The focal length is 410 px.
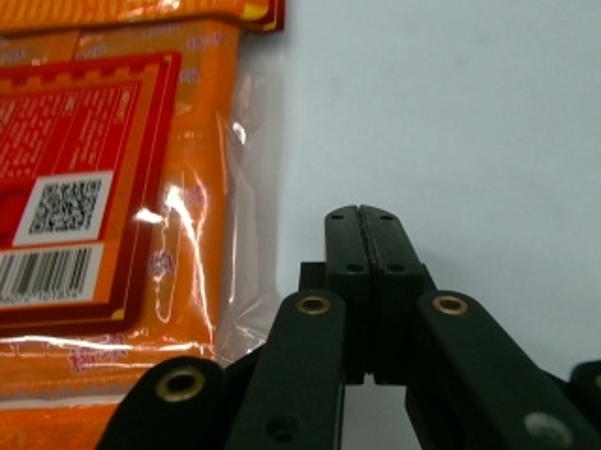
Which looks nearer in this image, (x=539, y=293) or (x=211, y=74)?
(x=539, y=293)

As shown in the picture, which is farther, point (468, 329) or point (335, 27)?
point (335, 27)

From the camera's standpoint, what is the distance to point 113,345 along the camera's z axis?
12.3 cm

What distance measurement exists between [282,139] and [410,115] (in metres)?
0.053

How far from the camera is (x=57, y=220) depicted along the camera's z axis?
14.0 centimetres

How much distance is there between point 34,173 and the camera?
0.491 ft

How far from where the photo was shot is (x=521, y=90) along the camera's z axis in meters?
0.165

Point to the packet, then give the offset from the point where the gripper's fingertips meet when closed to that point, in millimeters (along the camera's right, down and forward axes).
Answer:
(46, 188), offset (-103, -19, 34)

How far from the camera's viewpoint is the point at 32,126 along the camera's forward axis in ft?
0.524

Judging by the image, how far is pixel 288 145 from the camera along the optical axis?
162 mm

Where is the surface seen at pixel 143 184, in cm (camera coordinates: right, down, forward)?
(-5.4, -1.4, 14.4)

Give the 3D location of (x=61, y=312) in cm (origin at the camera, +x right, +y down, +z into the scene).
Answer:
(-7.1, 2.6, 12.5)

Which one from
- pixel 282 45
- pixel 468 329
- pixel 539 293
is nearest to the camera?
pixel 468 329

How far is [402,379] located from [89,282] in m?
0.099

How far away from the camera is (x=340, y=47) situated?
0.611 feet

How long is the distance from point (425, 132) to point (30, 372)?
155 millimetres

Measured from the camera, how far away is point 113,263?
13.1 cm
